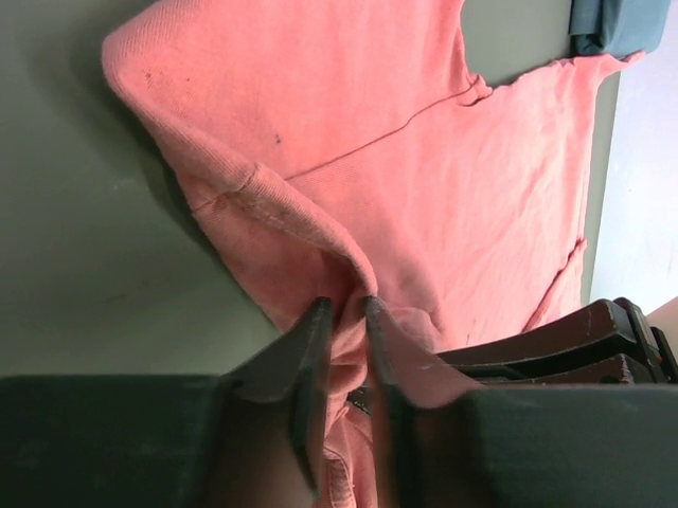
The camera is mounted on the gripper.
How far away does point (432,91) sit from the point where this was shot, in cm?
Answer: 21.7 cm
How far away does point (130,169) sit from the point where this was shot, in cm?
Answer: 11.3 cm
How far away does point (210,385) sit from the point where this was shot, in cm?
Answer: 3.5 cm
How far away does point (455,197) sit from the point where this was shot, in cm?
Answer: 26.2 cm
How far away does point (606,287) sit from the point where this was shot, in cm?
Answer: 81.3 cm
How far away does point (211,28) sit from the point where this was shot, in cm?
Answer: 11.5 cm
